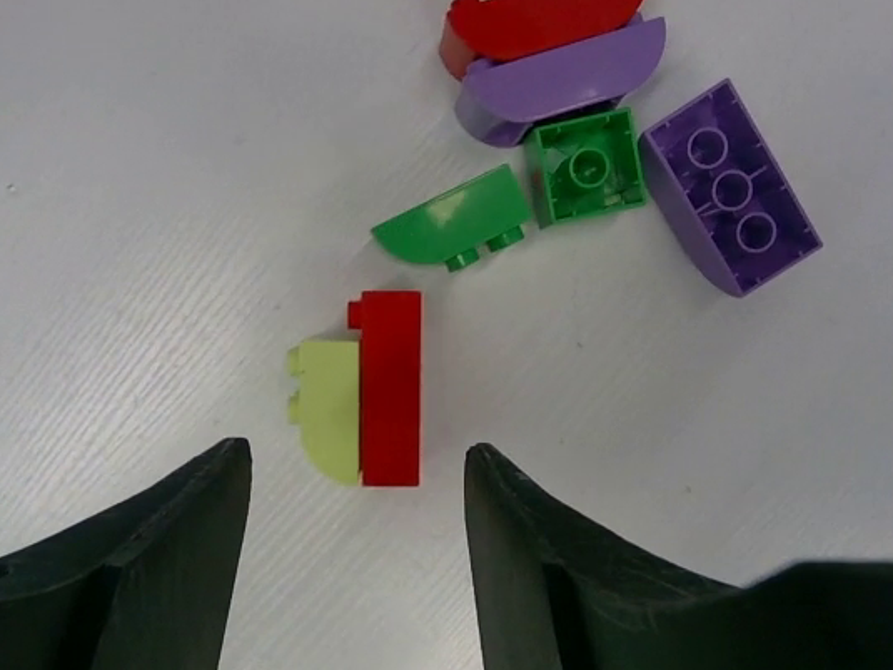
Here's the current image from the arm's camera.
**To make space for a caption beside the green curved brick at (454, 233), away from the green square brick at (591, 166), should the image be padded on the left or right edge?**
left

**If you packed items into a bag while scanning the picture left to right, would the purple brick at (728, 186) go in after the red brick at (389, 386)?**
yes

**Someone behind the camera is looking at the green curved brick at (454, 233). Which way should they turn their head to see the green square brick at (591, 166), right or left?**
right

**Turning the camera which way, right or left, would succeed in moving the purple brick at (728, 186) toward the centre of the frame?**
right

